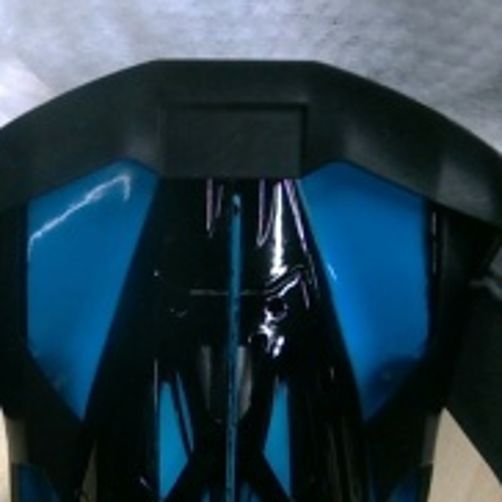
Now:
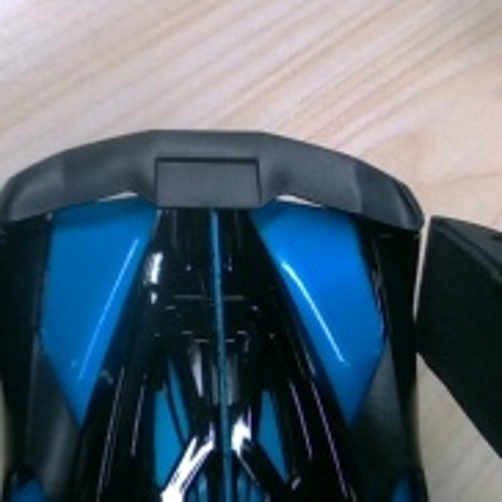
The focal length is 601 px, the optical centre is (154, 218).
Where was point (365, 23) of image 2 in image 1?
hidden
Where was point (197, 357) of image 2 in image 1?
moved
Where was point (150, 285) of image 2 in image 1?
moved
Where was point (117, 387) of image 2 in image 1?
moved
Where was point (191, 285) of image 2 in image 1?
moved
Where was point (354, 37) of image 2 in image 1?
hidden
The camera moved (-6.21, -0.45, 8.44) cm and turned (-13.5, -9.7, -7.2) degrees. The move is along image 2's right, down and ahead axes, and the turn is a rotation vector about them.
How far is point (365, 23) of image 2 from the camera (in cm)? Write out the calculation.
Same point in image 1: hidden, so can't triangulate
Depth ≈ 15.9 cm
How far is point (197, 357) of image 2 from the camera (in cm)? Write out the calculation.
Same point in image 1: it moved, so can't triangulate
Depth ≈ 7.8 cm
